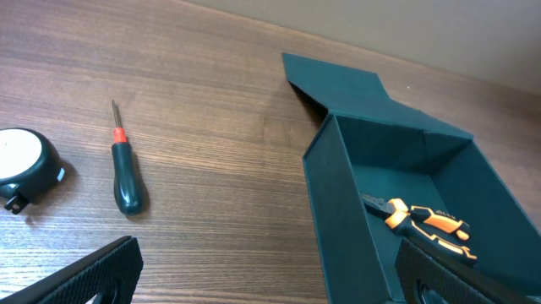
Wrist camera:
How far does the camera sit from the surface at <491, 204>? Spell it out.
thirty centimetres
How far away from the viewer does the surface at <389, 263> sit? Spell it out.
twenty-eight centimetres
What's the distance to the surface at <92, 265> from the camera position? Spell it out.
seven centimetres
